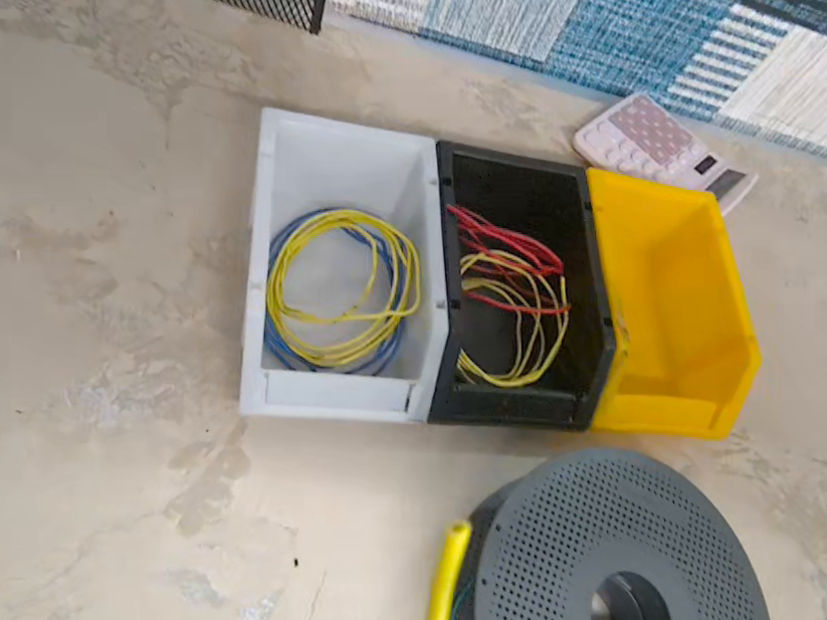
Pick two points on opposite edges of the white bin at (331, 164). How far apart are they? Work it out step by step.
Physical size ≈ 18.6 cm
Opposite edges: (338, 418), (361, 125)
Apparent size = sqrt((361 - 338)^2 + (418 - 125)^2) = 294 px
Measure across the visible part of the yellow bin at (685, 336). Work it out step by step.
Physical size ≈ 18.4 cm
Opposite edges: (672, 187), (676, 434)
Apparent size = sqrt((676 - 672)^2 + (434 - 187)^2) = 247 px
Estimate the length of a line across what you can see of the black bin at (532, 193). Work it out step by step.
Physical size ≈ 18.5 cm
Opposite edges: (520, 424), (529, 158)
Apparent size = sqrt((529 - 520)^2 + (424 - 158)^2) = 266 px
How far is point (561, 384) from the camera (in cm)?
49.5
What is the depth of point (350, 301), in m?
0.489
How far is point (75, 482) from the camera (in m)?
0.394
